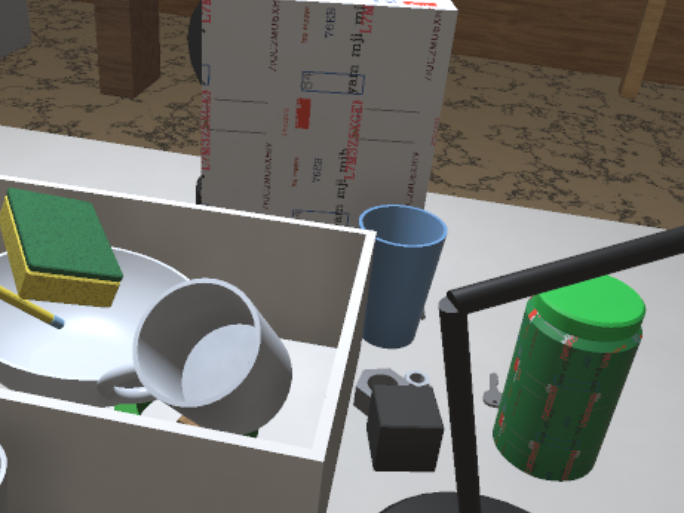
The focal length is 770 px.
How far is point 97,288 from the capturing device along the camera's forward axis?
1.779ft

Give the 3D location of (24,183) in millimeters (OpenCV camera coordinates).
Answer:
(-271, -63, 638)

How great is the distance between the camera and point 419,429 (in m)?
0.540

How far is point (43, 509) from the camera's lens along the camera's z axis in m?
0.453

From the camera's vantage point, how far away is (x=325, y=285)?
25.39 inches

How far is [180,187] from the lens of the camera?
927 millimetres

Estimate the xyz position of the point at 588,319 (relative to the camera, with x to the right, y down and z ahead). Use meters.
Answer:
(0.155, 0.040, 0.499)

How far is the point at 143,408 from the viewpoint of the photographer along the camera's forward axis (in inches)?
22.83

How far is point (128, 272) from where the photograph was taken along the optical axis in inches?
24.65

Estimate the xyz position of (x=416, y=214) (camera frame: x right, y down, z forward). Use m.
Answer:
(0.065, -0.037, 0.684)

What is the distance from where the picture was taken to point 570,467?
1.825ft

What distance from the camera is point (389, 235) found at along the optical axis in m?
0.694
